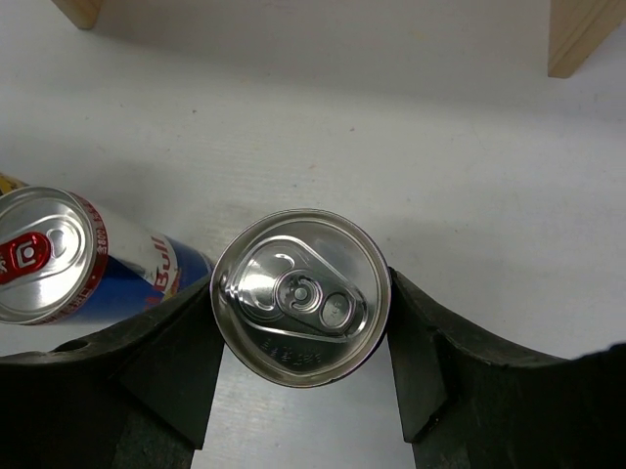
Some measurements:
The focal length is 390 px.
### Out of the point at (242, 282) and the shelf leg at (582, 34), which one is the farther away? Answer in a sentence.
Checking the point at (242, 282) against the shelf leg at (582, 34), the farther from the camera turns out to be the shelf leg at (582, 34).

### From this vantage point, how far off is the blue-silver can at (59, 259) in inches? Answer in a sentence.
From where the picture was taken, the blue-silver can at (59, 259) is about 5.4 in away.

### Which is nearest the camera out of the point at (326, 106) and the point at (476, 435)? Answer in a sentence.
Of the point at (326, 106) and the point at (476, 435), the one in front from the camera's view is the point at (476, 435).

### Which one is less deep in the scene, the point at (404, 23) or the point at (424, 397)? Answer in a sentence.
When the point at (404, 23) and the point at (424, 397) are compared by distance to the camera, the closer is the point at (424, 397).

